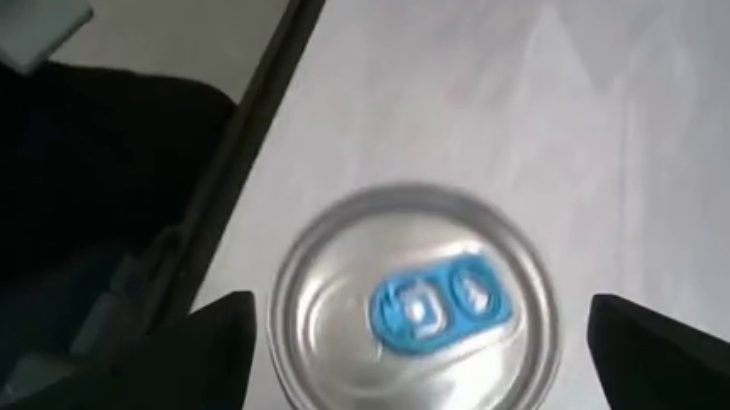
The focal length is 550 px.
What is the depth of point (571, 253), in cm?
25.0
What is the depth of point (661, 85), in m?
0.295
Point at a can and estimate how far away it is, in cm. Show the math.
Position in the image: (414, 336)
Opposite edges: (268, 327), (556, 327)
Span in pixels = 556 - 268 = 288 px
Actual span ≈ 4.9 cm
Depth = focal length × actual span / span in pixels = 550 × 4.9 / 288 = 9.4 cm
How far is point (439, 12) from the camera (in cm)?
31.4
